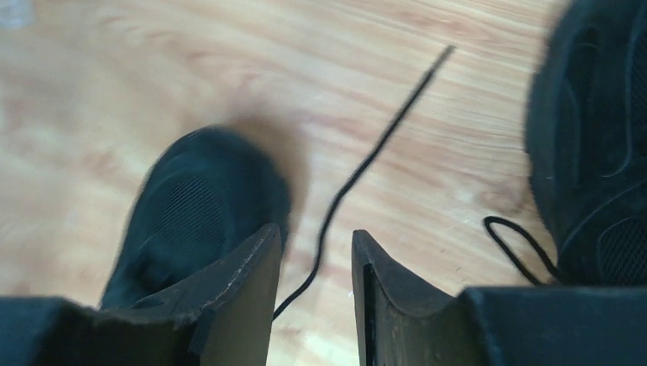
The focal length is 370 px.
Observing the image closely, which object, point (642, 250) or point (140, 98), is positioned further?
point (140, 98)

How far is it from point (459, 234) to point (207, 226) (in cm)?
15.4

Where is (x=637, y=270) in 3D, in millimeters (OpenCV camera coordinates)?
(123, 34, 141)

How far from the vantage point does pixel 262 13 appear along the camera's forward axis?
0.234m

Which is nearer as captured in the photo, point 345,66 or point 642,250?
point 642,250

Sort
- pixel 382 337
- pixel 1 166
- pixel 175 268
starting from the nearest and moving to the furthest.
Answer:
1. pixel 382 337
2. pixel 175 268
3. pixel 1 166

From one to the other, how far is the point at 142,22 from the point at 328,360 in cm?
27.8

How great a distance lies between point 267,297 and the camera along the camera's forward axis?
0.387ft

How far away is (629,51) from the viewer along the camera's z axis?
143mm

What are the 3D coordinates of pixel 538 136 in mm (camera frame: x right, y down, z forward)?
(116, -25, 197)

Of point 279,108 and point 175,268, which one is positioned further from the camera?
point 279,108

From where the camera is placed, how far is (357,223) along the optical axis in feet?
0.820

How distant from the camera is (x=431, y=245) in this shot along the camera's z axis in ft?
0.791

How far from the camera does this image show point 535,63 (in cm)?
20.3

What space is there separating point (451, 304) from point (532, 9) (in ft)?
0.710

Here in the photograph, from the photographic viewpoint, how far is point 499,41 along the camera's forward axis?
205 mm

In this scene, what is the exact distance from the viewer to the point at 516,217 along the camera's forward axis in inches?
8.84

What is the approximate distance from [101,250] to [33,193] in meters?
0.076

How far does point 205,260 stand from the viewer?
203 mm

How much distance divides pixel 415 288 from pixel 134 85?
0.260m

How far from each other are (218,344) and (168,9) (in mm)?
245

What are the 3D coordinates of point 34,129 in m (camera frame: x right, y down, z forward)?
(-0.231, -0.042, 0.298)

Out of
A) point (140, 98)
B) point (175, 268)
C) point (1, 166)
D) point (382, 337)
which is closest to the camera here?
point (382, 337)
